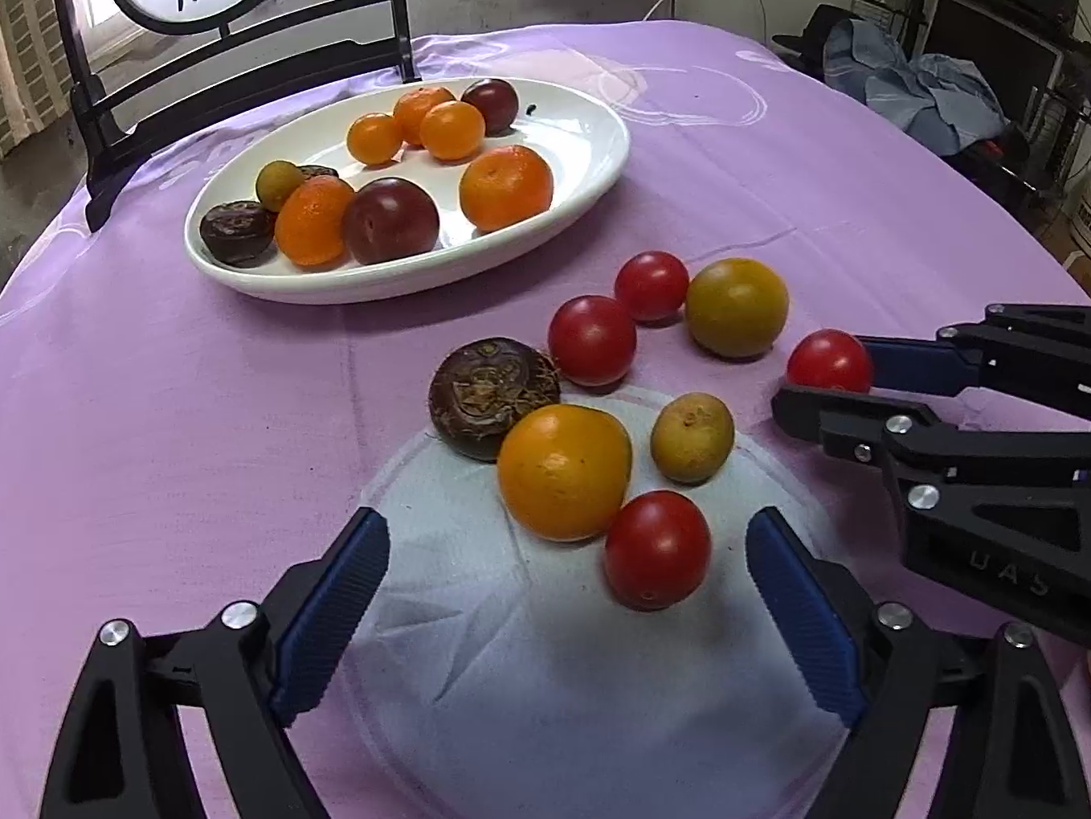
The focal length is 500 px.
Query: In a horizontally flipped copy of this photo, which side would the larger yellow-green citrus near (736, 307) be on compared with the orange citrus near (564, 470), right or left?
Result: Left.
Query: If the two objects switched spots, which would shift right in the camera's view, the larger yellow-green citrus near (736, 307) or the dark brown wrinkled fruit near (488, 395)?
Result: The dark brown wrinkled fruit.
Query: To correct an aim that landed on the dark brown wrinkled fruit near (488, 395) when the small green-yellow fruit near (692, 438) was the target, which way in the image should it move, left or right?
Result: Right.
